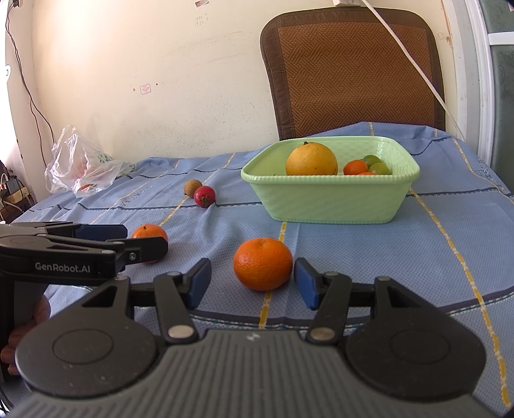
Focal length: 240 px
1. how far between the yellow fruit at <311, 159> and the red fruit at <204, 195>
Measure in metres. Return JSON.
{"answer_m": 0.135}
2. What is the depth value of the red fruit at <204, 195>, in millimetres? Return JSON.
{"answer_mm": 294}
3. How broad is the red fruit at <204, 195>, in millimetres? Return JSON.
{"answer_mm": 28}
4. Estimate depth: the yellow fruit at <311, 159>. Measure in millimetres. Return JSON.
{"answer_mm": 257}
